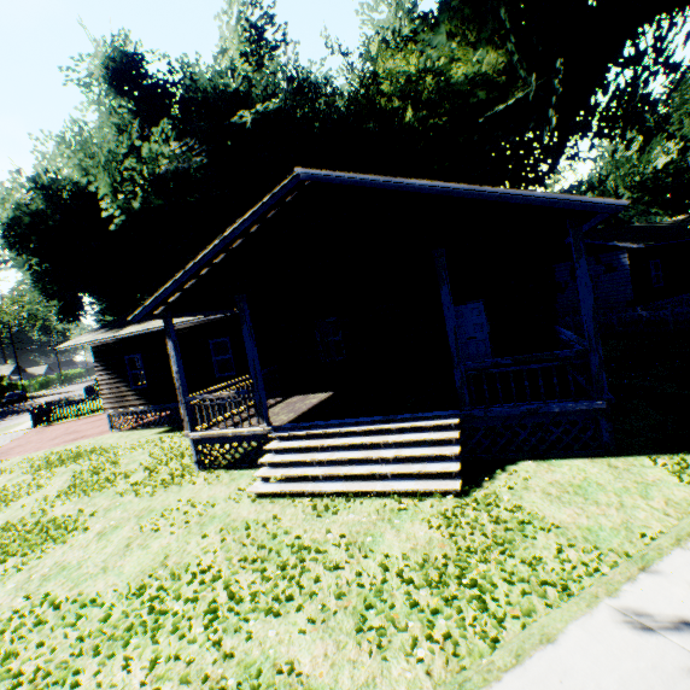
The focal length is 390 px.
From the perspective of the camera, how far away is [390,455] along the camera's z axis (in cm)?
778

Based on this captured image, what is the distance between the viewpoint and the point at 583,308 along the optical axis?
23.1 ft

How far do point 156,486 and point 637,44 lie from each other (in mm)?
30483

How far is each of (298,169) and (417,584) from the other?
300 inches

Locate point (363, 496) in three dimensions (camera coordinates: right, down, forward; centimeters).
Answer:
(37, 291, 751)

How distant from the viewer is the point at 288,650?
14.1ft

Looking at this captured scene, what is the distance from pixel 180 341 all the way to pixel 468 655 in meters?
16.0

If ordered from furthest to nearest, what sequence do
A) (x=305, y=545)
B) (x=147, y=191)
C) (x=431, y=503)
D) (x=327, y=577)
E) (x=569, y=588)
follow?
(x=147, y=191), (x=431, y=503), (x=305, y=545), (x=327, y=577), (x=569, y=588)

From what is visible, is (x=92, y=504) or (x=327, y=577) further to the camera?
(x=92, y=504)

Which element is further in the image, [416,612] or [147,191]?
[147,191]

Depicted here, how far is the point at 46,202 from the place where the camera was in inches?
825

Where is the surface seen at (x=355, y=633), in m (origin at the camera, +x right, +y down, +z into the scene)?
(0.12, 3.18, 4.34)

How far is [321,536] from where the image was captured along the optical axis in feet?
21.0

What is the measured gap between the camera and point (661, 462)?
6.63 metres

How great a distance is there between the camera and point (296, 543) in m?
6.35

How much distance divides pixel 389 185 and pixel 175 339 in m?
7.12

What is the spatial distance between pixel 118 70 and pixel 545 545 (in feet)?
90.2

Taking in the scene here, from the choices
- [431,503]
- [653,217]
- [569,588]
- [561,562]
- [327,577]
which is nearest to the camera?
[569,588]

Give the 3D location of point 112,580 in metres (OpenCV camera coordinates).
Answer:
(-3.68, 3.74, 6.31)

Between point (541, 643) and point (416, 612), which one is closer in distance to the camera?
point (541, 643)

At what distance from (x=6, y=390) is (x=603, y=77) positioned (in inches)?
3262

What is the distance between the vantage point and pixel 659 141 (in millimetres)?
47220

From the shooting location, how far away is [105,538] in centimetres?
786
